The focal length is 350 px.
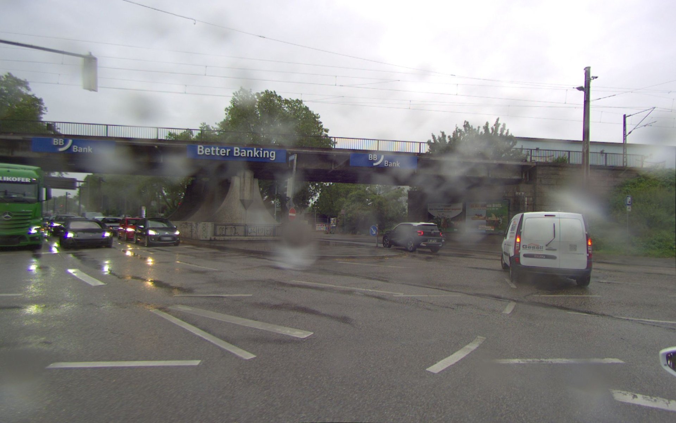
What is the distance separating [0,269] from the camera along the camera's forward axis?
952 cm

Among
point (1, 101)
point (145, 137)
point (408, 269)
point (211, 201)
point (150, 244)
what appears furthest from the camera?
point (1, 101)

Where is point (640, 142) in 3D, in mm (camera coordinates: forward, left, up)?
(57520, -49822, 11359)

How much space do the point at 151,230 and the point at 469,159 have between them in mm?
22057

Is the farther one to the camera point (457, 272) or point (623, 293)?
point (457, 272)

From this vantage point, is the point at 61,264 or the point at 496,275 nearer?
the point at 496,275

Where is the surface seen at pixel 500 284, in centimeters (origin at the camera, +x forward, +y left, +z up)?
(839, -386, -164)

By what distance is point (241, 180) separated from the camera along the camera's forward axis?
2462 cm

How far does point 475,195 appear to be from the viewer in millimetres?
29733

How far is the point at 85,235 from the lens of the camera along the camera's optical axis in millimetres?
16774

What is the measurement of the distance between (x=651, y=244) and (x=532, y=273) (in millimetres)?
19311

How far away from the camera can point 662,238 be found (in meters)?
21.4

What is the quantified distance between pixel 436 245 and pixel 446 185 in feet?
50.5

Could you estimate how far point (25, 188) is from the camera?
16.1 m

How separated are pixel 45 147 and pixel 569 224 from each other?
28.7 meters

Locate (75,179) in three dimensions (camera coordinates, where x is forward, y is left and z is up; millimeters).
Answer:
(59159, 45293, 5599)

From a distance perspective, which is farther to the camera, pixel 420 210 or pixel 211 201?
pixel 420 210

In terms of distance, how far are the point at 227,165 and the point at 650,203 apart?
30.3 metres

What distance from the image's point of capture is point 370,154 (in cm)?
2513

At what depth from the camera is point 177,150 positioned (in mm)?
24641

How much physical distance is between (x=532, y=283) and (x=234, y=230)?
16816mm

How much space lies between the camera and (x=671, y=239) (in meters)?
21.0

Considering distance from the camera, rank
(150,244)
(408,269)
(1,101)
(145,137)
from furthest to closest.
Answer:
(1,101) > (145,137) > (150,244) > (408,269)
